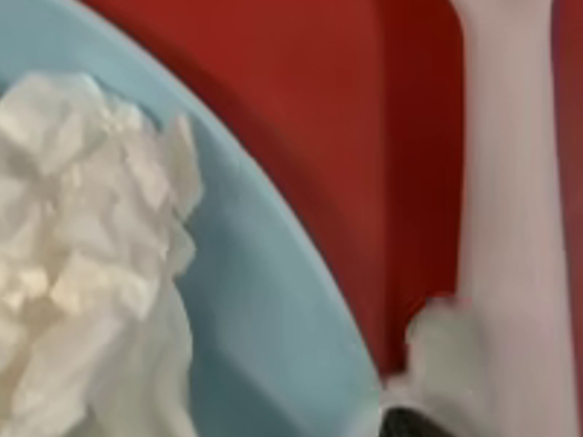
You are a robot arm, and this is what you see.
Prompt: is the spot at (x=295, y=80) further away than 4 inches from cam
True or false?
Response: true

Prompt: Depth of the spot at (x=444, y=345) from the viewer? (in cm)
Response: 14.1 centimetres

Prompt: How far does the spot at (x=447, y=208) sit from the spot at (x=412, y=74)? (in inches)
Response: 0.8 inches

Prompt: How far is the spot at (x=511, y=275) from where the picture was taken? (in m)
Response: 0.147 metres

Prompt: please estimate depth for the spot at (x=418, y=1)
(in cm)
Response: 15.3 centimetres

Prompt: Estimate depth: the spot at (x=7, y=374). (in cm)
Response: 9.8 centimetres

